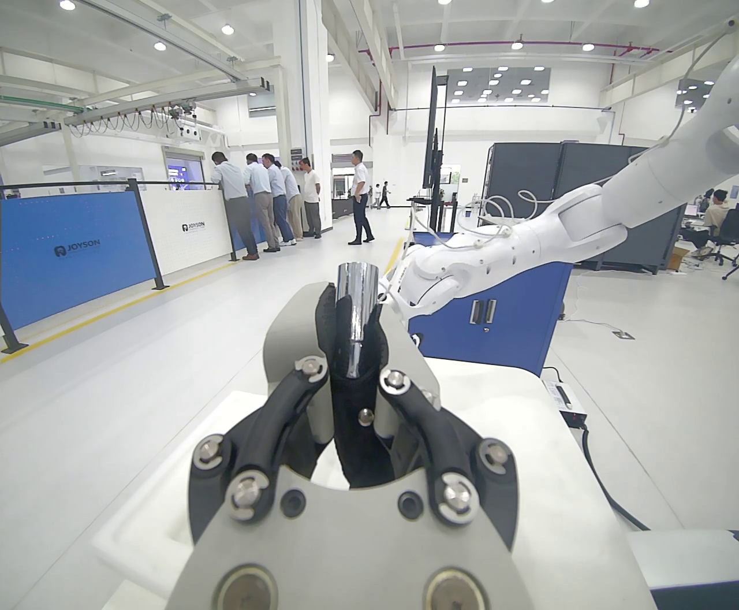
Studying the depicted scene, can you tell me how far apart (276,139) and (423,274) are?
699.2 centimetres

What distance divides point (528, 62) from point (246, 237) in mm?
6906

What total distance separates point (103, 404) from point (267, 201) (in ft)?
12.233

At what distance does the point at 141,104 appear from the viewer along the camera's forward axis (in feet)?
16.347

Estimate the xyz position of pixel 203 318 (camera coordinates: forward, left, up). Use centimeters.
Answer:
(239.2, 130.9, -7.4)

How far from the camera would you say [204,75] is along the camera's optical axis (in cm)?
475.2

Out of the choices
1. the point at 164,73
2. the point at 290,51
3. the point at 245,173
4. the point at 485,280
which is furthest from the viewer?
the point at 164,73

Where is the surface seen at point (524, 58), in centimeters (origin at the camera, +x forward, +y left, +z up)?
(538.7, -362.6, 532.4)

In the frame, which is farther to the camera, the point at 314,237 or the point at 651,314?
the point at 314,237

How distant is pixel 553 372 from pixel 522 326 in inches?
29.63

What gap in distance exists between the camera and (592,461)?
43.07 inches

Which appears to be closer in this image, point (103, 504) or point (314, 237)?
point (103, 504)

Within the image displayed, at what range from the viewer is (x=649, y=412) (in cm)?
131.6

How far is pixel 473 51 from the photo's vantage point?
5.525 metres

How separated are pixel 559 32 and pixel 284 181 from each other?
20.222 ft

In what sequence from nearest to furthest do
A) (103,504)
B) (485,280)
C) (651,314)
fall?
(485,280)
(103,504)
(651,314)

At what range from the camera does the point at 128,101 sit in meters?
5.019

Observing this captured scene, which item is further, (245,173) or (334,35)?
(334,35)

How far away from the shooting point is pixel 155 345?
6.459ft

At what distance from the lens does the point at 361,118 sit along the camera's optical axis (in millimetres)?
6662

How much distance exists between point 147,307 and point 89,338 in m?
0.631

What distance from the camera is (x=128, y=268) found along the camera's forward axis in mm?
2709

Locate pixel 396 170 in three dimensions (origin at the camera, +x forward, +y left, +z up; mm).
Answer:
(6853, -1101, 3508)
